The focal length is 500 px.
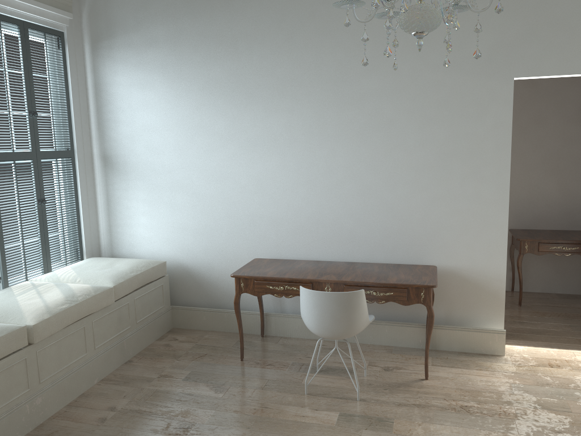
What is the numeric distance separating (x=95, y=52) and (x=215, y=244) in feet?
6.44

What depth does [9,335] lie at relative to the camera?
2.73 metres

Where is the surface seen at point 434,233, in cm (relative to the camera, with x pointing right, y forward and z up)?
(109, 381, -11)

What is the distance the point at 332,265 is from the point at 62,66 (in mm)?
2749

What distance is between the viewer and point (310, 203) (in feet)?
13.2

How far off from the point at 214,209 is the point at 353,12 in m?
2.64

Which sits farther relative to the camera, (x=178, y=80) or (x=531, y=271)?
(x=531, y=271)

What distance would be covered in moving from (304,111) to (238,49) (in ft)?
2.41

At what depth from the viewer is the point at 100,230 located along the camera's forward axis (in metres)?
4.62

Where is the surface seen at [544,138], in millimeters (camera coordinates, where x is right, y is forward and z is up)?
(2512, 4967, 781)

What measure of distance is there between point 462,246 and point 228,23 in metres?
2.51

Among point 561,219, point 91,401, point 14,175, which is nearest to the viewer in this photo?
point 91,401

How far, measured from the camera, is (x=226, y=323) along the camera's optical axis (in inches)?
170

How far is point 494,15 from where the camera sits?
3479 mm

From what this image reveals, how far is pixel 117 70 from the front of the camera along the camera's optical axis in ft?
14.2

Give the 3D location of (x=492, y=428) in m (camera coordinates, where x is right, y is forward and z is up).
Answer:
(1.12, 2.79, -1.17)

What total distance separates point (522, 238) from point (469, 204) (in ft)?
4.35

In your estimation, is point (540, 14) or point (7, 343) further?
point (540, 14)

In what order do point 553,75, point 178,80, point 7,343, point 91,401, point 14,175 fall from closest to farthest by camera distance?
point 7,343
point 91,401
point 553,75
point 14,175
point 178,80

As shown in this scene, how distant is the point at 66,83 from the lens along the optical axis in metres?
4.18

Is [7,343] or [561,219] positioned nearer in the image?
[7,343]

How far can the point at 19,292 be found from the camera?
337cm

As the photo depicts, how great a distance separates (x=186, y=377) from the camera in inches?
138
